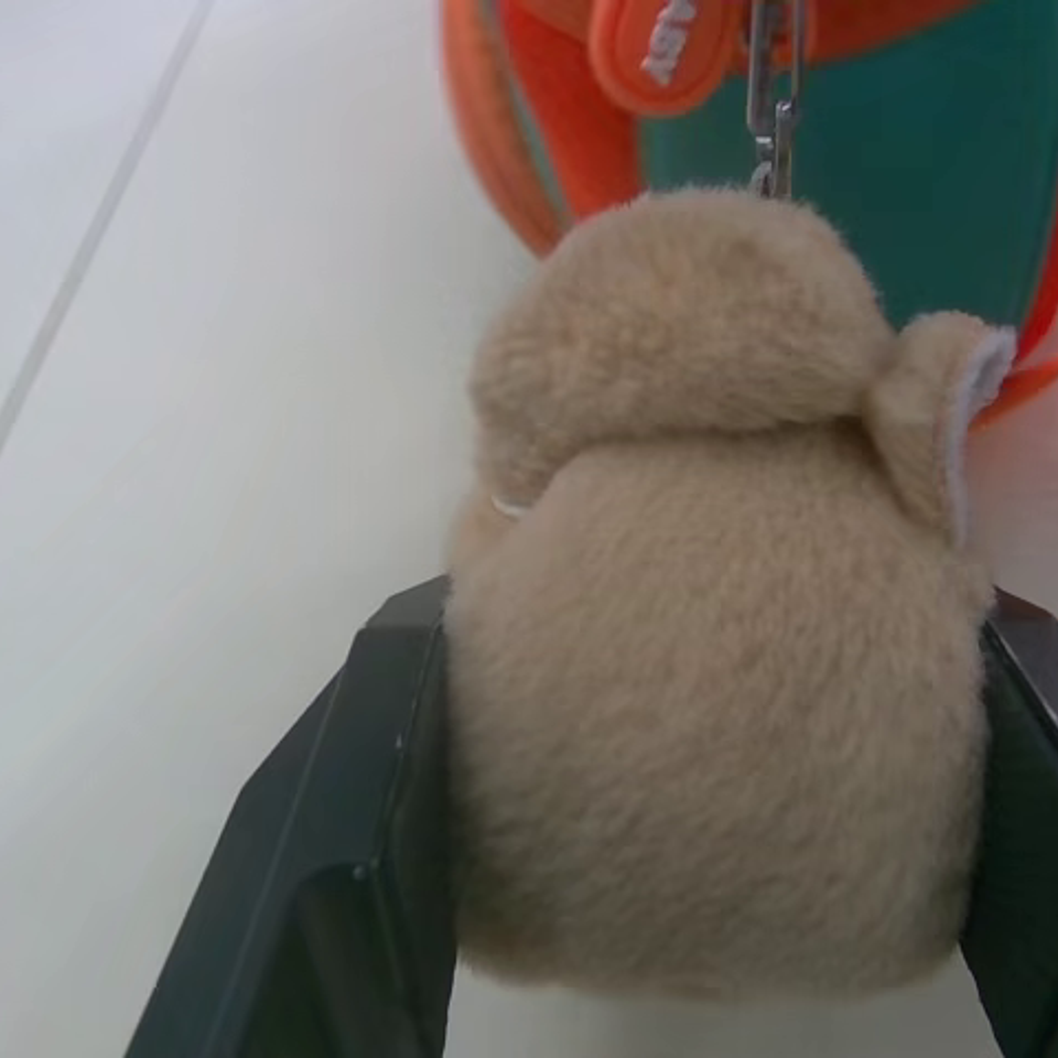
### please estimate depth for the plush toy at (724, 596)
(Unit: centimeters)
Estimated at 6.8 centimeters.

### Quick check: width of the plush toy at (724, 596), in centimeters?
Around 4.8 centimeters, I'd say.

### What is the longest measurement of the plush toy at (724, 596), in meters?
I'd put the plush toy at (724, 596) at 0.069 meters.

